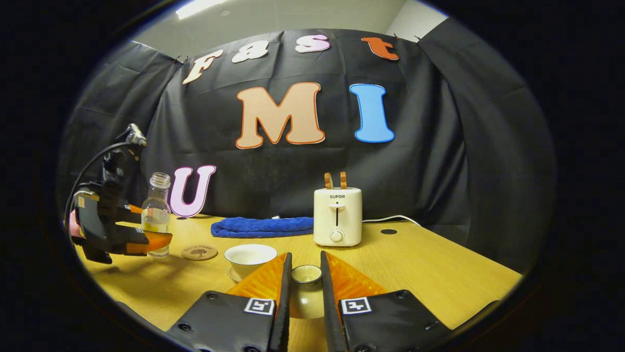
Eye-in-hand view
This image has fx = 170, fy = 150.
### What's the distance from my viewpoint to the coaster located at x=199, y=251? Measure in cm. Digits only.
30.7

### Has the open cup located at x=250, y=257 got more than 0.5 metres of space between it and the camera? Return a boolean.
False

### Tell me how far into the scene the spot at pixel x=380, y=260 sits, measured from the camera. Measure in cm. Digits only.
30.0

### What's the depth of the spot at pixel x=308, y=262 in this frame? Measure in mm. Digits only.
322

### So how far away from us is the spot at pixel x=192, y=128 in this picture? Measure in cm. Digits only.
74.5

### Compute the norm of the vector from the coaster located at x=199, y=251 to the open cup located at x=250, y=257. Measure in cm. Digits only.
19.0

